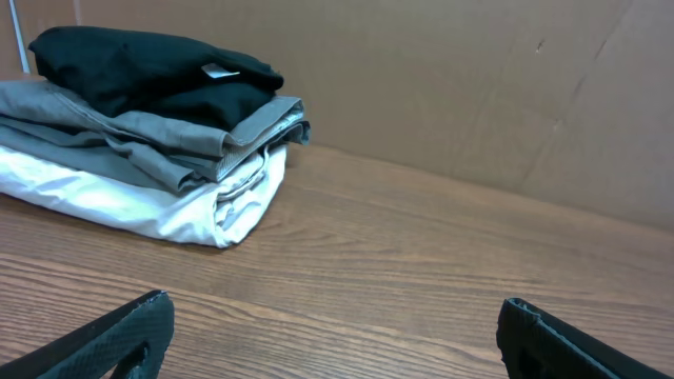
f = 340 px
1. camera distance: the spot at pixel <18, 264> less than the spot at pixel <626, 77>? Reply YES or NO.
YES.
2. Find the depth of the spot at pixel <55, 131>.
31.1 centimetres.
3. Estimate the camera's range to the spot at pixel <329, 194>.
48.4 centimetres.
4. How far away does the spot at pixel <369, 110> sit from the point where this was shot?
59.1 centimetres.
5. How far is the spot at pixel <416, 95> from me, looking through this camera?
57.5 centimetres.
6. Estimate how far from the lens the spot at pixel <634, 44> is.
53.1 centimetres.
7. how far apart the spot at pixel <18, 264> and the spot at pixel <416, 95>
53.9 centimetres.
